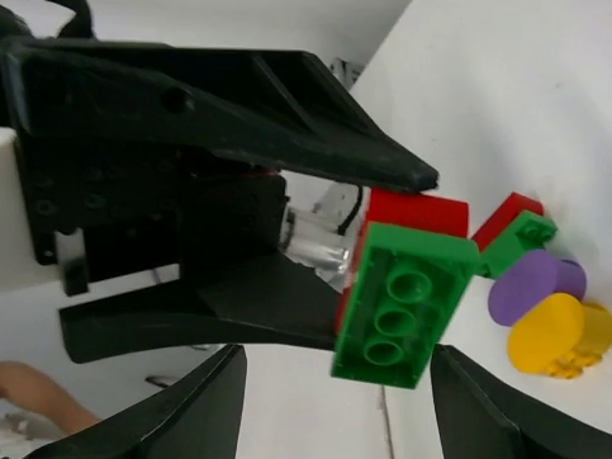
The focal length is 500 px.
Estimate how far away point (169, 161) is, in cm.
18.5
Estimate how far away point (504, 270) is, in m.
0.36
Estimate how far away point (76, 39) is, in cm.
14.6
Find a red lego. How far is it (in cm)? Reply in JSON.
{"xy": [517, 203], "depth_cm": 36.5}
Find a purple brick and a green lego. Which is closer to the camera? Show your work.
Purple brick: at (539, 275), depth ≈ 33.2 cm
Green lego: at (416, 273), depth ≈ 14.3 cm
Compare the depths: 14.3 < 33.2
Closer: green lego
